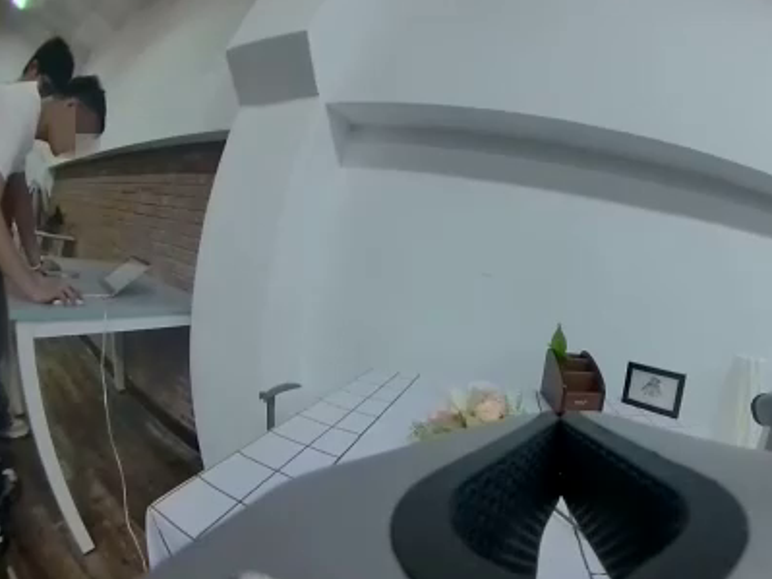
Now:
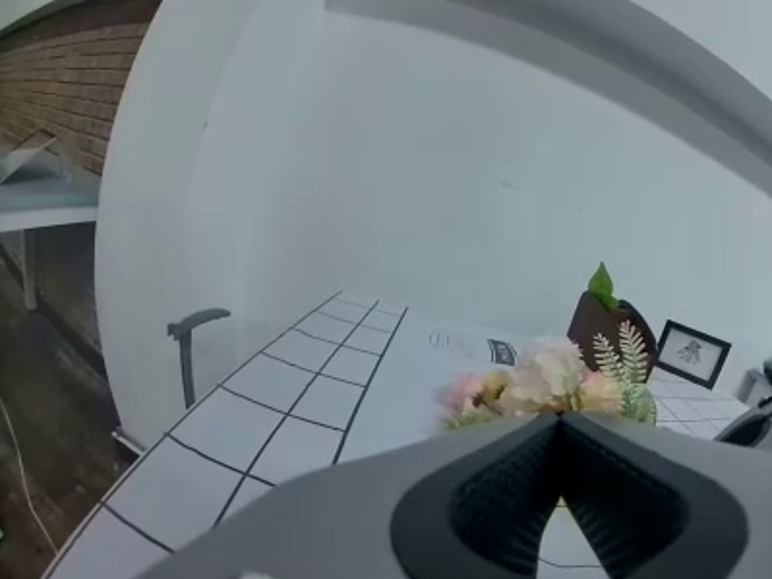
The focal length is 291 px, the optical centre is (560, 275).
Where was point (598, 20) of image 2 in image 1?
[530, 132]
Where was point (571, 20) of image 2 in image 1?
[513, 137]
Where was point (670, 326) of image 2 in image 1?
[632, 366]
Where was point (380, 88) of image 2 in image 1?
[388, 220]
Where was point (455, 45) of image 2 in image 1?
[433, 179]
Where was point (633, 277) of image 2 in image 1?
[605, 329]
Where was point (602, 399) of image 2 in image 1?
[489, 414]
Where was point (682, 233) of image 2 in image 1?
[643, 283]
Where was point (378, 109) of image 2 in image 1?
[389, 236]
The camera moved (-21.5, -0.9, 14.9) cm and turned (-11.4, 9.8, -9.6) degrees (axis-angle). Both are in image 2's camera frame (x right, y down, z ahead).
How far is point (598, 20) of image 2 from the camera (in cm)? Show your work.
Same point in image 1: (530, 132)
Lens distortion: too large to triangulate
Depth by eye ≈ 53.1 cm
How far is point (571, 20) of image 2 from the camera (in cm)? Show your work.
Same point in image 1: (513, 137)
Lens distortion: too large to triangulate
Depth by eye ≈ 55.0 cm
